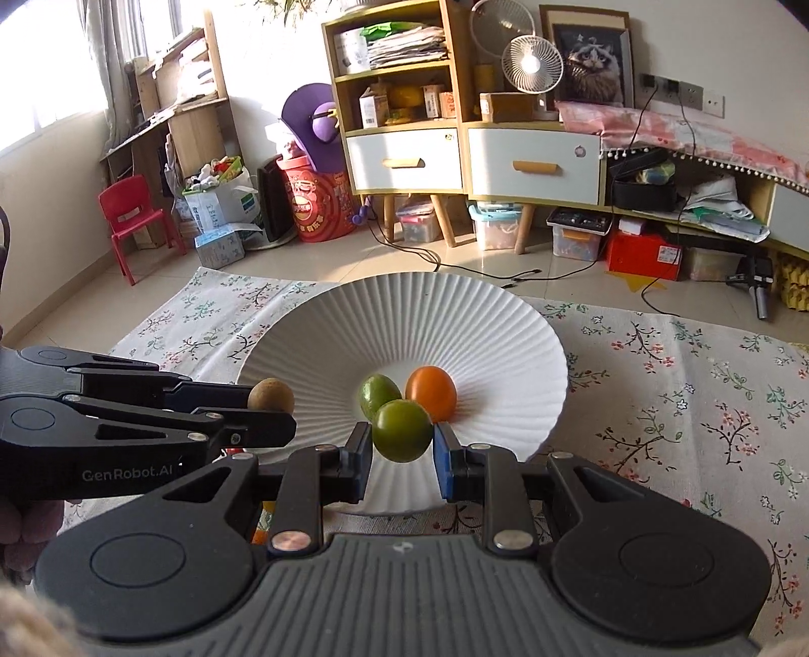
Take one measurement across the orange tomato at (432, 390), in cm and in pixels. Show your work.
Real size ≈ 3.4 cm
Edges: (412, 373), (455, 411)
Size in pixels = √((455 - 412)² + (411 - 373)²) = 57 px
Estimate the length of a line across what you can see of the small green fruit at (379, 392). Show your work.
Real size ≈ 2.7 cm
Edges: (361, 411), (392, 380)
Size in pixels = √((392 - 361)² + (411 - 380)²) = 44 px
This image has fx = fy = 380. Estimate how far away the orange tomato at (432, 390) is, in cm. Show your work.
Distance = focal length × real size / size in pixels = 380 × 3.4 / 57 = 22.7 cm
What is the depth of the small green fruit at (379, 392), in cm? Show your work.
Distance = focal length × real size / size in pixels = 380 × 2.7 / 44 = 23.3 cm
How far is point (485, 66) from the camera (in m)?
0.850
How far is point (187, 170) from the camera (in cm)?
136.8
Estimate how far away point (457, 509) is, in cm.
18.3
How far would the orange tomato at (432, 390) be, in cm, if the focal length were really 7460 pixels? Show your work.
Distance = focal length × real size / size in pixels = 7460 × 3.4 / 57 = 445.0 cm
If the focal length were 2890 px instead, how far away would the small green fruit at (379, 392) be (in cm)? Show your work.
Distance = focal length × real size / size in pixels = 2890 × 2.7 / 44 = 177.3 cm
